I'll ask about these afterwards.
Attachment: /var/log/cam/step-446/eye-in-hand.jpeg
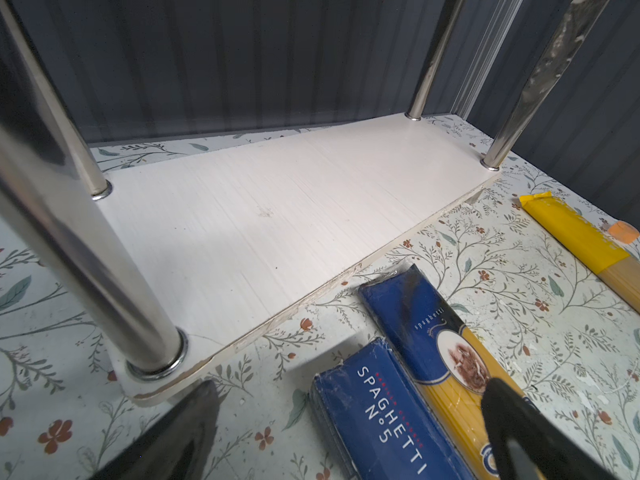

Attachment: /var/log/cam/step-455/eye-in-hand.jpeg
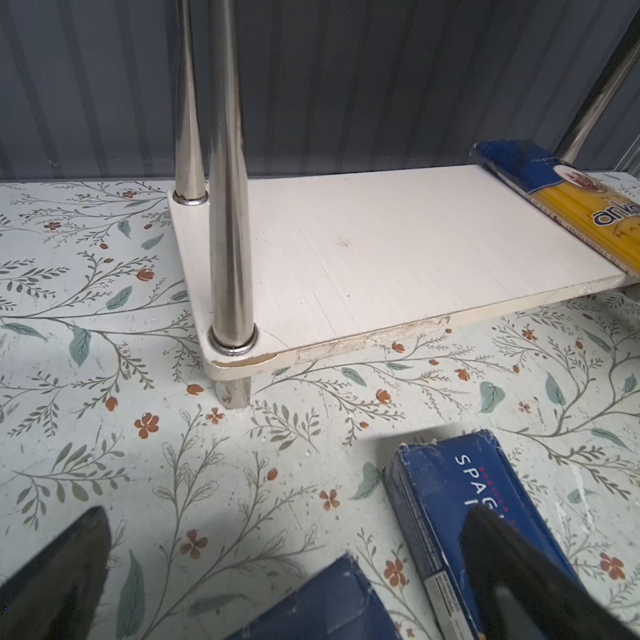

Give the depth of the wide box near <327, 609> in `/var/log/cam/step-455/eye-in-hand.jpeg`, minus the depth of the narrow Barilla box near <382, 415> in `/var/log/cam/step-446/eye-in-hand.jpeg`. -2.1 inches.
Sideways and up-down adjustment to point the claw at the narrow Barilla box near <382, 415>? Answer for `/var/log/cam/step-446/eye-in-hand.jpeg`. Right: 0.9 inches; down: 3.7 inches.
